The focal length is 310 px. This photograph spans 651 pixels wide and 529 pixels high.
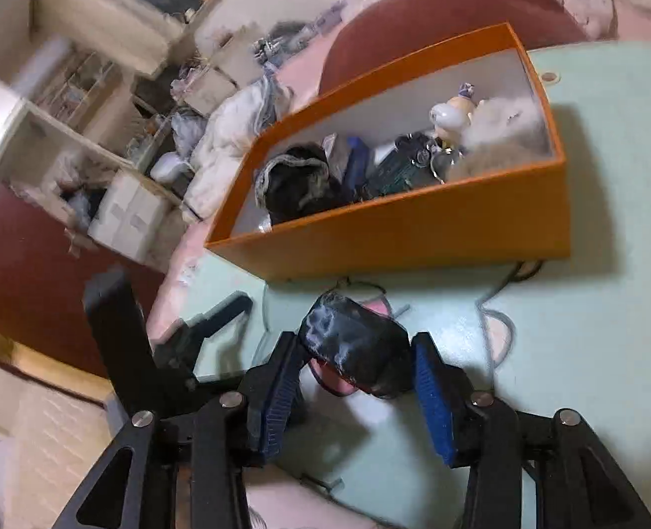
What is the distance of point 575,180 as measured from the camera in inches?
4.58

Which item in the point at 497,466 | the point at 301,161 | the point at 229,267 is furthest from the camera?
the point at 229,267

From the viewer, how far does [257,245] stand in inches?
7.58

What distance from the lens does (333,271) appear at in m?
0.202

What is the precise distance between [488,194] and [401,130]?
0.433 feet

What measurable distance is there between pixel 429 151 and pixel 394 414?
0.154 meters

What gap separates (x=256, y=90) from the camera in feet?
2.936

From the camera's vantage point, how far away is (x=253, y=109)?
87.7 cm

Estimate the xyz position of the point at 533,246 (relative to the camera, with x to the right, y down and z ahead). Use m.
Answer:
(0.093, -0.008, 0.114)

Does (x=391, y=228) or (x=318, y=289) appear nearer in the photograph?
(x=391, y=228)

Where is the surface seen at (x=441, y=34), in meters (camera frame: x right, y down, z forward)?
(0.102, -0.215, 0.210)

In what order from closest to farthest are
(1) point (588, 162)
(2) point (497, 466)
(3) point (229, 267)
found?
(2) point (497, 466) → (1) point (588, 162) → (3) point (229, 267)

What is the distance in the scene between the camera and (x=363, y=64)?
269 millimetres

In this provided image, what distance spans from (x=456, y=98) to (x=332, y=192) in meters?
0.103

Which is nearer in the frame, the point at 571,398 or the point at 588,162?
the point at 571,398

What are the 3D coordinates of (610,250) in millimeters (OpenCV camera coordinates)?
(129, -6, 94)

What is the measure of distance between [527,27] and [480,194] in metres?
0.214

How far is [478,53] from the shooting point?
12.8cm

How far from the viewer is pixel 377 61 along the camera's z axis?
259 millimetres

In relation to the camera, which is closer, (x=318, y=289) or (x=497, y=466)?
(x=497, y=466)

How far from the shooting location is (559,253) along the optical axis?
11.0 centimetres

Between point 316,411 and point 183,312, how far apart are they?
0.272m

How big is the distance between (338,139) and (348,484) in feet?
0.783
